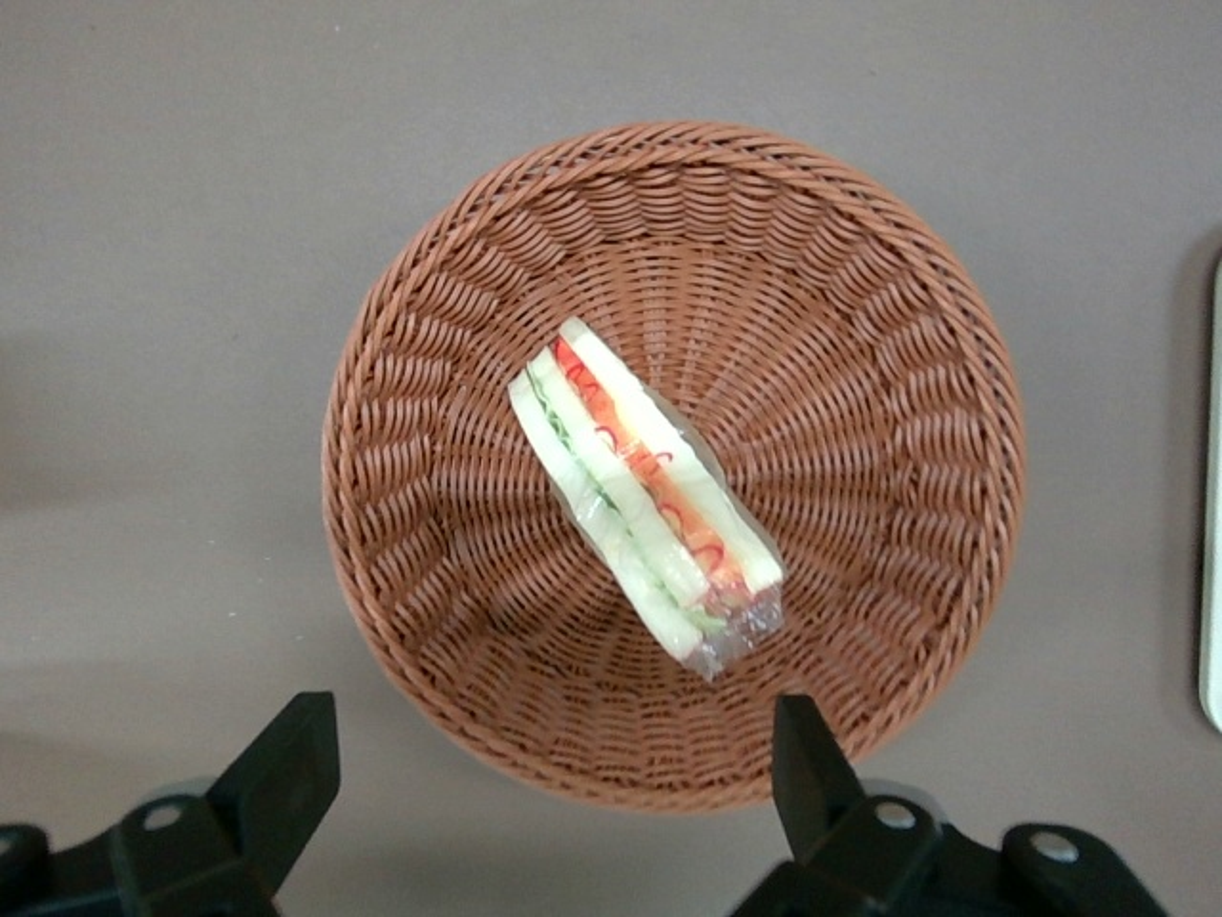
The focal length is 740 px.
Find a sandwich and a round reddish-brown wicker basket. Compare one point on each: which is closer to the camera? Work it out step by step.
Sandwich: at (646, 495), depth: about 25.9 cm
Round reddish-brown wicker basket: at (459, 287), depth: about 31.2 cm
Compare the depths: 25.9 < 31.2
Answer: sandwich
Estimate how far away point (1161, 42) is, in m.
0.329
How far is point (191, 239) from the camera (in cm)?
34.6
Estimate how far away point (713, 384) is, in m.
0.339
